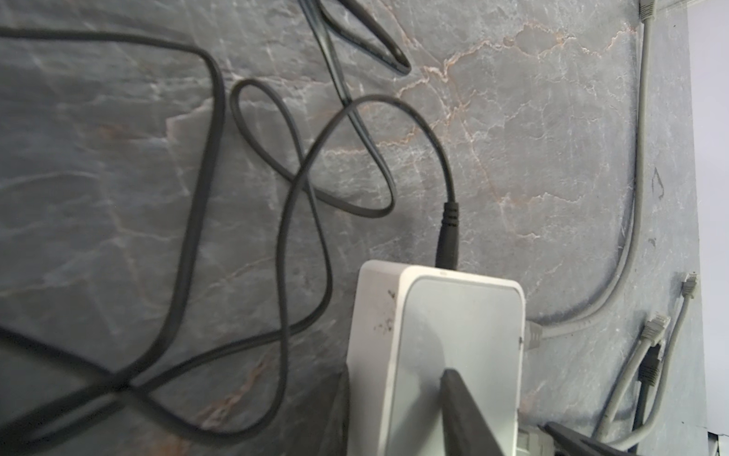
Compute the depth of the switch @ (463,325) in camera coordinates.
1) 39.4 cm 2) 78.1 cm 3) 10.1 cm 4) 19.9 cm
3)
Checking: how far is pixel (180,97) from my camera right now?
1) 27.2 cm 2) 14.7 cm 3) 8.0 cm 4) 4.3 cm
3)
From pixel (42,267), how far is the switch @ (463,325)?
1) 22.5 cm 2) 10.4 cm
2)
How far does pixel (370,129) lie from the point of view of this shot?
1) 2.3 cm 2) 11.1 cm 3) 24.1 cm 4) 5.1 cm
2)
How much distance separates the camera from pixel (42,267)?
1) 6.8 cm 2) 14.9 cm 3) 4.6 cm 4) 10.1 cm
1)
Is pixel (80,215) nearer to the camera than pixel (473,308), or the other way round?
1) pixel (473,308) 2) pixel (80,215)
2)
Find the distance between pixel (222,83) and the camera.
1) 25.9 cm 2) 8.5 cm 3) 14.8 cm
2)
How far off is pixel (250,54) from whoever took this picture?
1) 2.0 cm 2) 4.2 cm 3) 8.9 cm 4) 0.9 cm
3)
